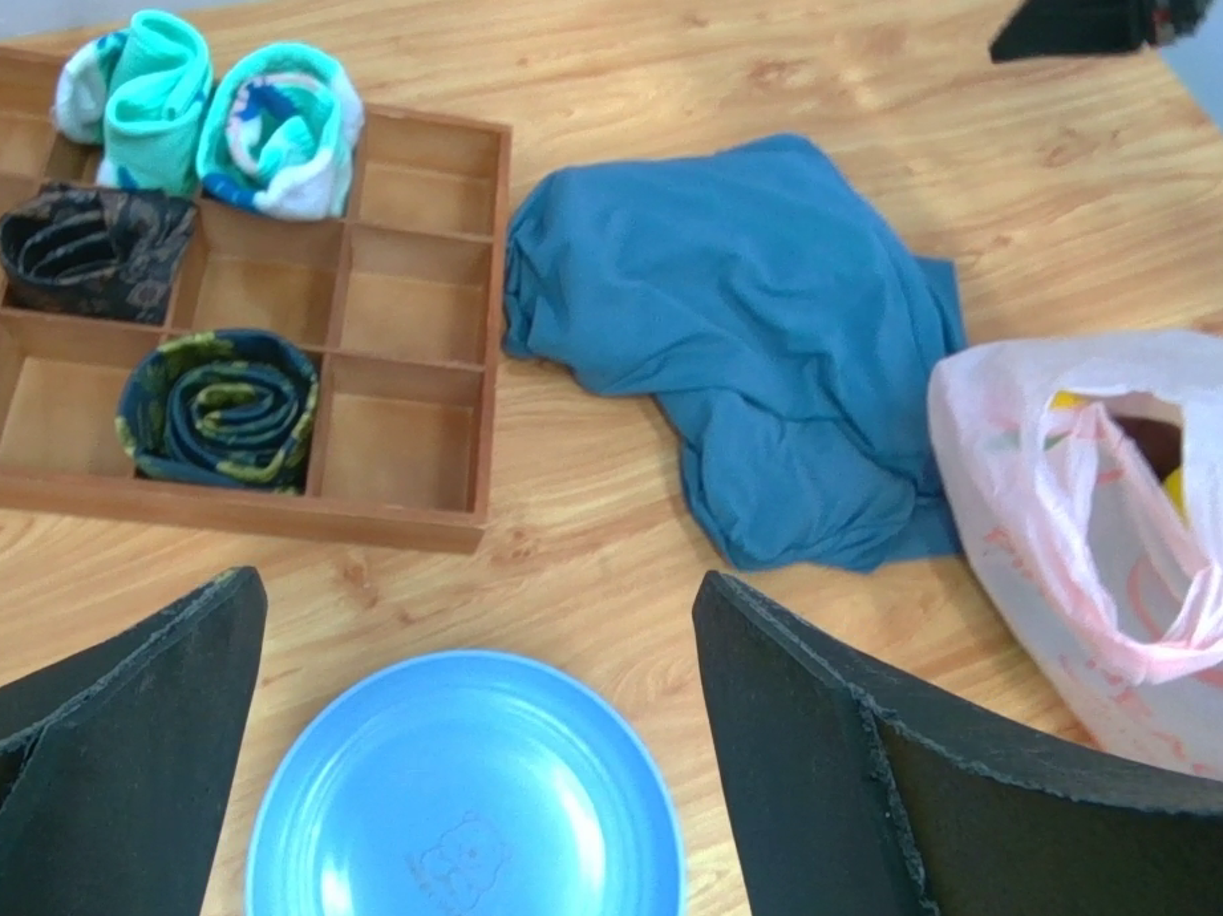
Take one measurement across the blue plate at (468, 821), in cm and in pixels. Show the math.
Actual span ≈ 19.1 cm
Opposite edges: (263, 803), (671, 803)
Apparent span = 671 − 263 = 408 px
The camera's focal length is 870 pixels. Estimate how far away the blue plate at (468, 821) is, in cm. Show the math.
Depth = focal length × actual span ÷ apparent span = 870 × 19.1 ÷ 408 = 40.7 cm
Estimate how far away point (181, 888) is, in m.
0.110
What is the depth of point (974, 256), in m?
0.607
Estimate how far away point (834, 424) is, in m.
0.503
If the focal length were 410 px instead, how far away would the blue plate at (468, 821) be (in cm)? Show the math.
Depth = focal length × actual span ÷ apparent span = 410 × 19.1 ÷ 408 = 19.2 cm
